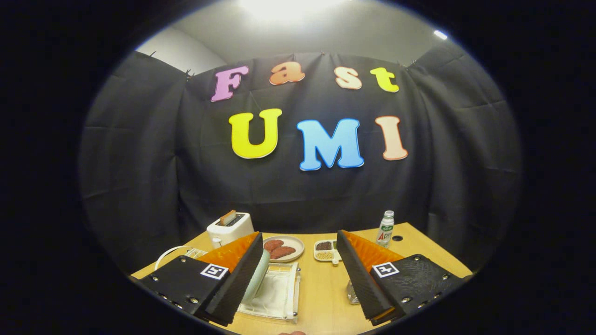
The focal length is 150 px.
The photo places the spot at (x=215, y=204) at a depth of 83.3 centimeters.
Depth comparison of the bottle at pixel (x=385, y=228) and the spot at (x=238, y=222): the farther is the spot at (x=238, y=222).
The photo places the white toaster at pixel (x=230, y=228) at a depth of 46.5 centimeters.
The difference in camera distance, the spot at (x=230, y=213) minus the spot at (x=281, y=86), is -23.7 centimeters.
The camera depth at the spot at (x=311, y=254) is 52.4 centimeters.
